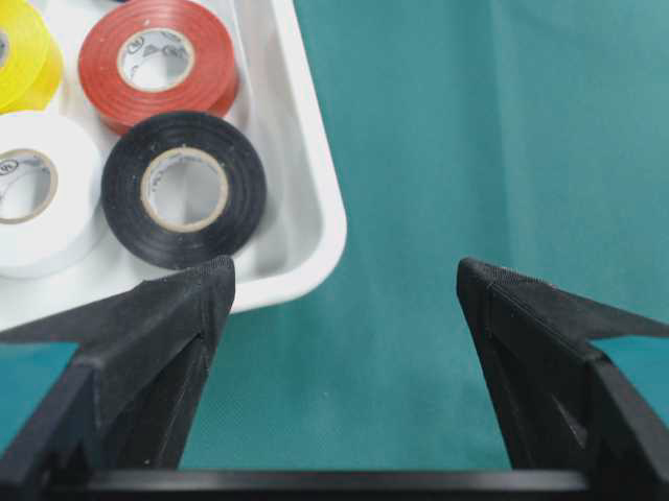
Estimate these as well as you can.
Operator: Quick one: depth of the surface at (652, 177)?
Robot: ~31.9 centimeters
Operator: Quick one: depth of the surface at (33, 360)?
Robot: ~9.5 centimeters
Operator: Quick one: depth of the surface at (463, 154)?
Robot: ~32.3 centimeters
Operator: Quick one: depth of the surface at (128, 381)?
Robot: ~10.8 centimeters
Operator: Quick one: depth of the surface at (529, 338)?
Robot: ~11.3 centimeters
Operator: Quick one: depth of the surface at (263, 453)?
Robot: ~27.6 centimeters
